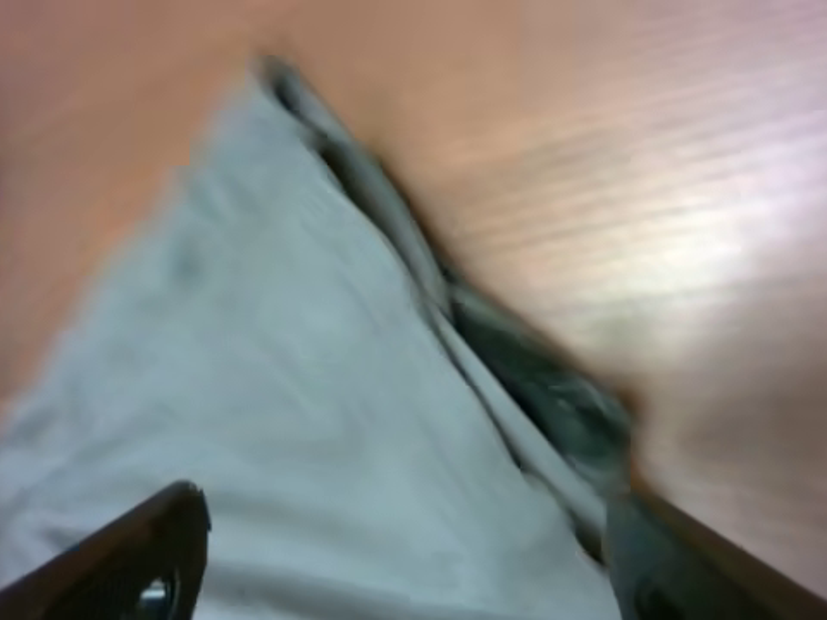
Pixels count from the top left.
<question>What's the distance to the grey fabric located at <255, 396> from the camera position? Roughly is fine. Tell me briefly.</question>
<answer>Somewhere near 12 inches.</answer>
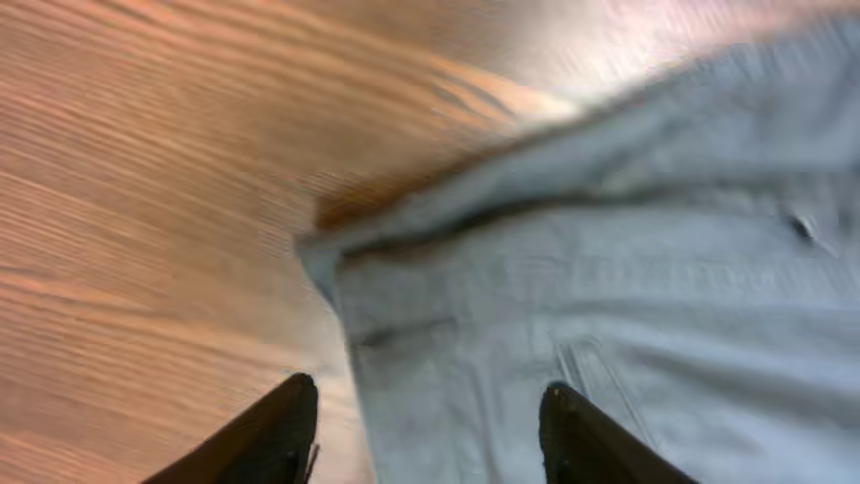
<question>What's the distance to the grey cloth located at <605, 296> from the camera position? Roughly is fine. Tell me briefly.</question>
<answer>Somewhere near 8 inches.</answer>
